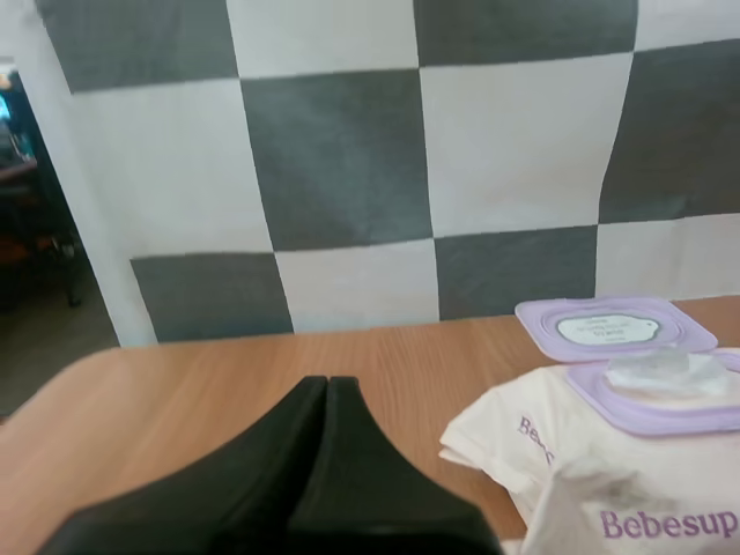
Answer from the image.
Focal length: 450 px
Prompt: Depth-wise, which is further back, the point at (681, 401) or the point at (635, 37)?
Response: the point at (635, 37)

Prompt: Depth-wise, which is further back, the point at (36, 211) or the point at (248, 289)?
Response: the point at (36, 211)

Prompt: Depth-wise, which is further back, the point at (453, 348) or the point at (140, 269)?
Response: the point at (140, 269)

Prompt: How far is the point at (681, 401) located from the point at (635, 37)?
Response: approximately 10.3 inches

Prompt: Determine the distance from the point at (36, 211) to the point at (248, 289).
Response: approximately 90.3 inches

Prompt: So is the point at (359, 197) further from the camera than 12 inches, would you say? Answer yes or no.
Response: yes

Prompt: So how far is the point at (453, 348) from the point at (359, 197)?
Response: approximately 6.3 inches

